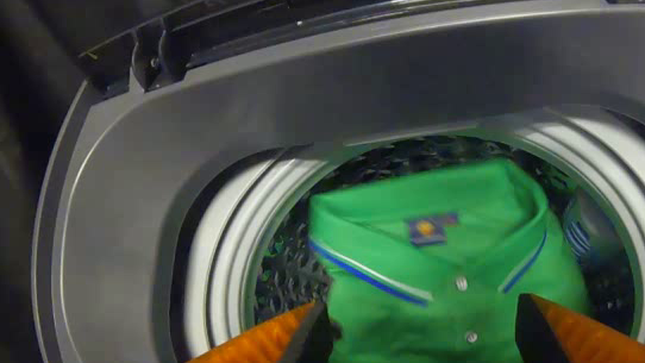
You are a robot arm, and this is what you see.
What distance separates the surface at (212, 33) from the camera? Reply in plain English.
In camera coordinates, the surface at (212, 33) has a depth of 6.1 inches.
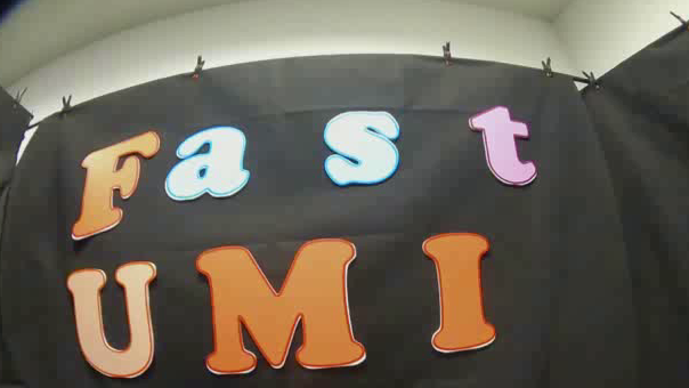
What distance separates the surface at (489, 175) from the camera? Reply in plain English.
In camera coordinates, the surface at (489, 175) has a depth of 41.7 inches.
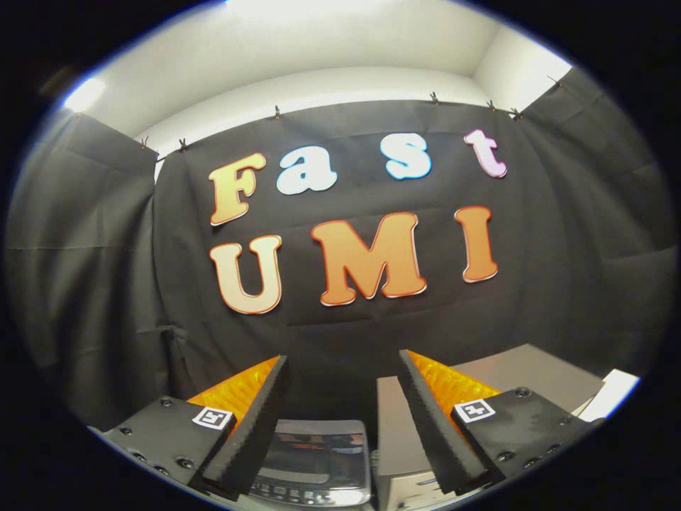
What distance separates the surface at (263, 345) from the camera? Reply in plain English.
In camera coordinates, the surface at (263, 345) has a depth of 31.9 inches.
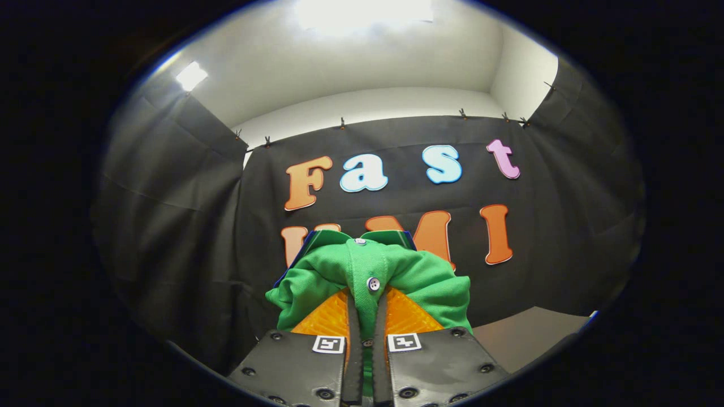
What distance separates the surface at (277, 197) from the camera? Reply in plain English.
In camera coordinates, the surface at (277, 197) has a depth of 39.6 inches.
